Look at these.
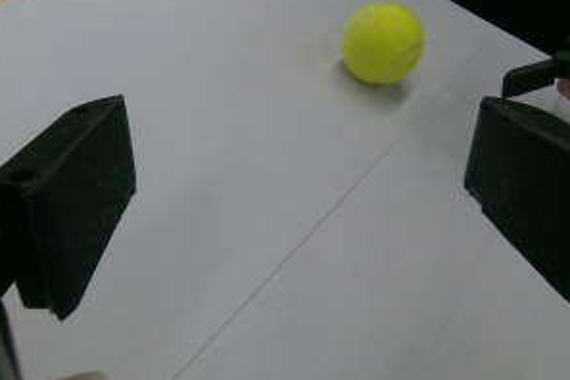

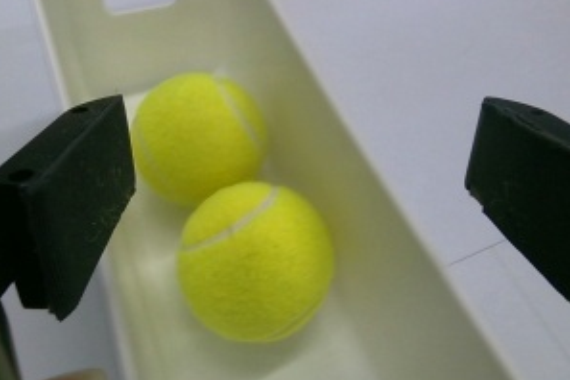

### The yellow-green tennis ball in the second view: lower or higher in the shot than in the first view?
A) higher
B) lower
B

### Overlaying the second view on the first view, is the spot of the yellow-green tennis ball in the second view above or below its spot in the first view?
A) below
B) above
A

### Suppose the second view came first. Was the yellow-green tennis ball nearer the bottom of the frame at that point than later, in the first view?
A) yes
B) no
A

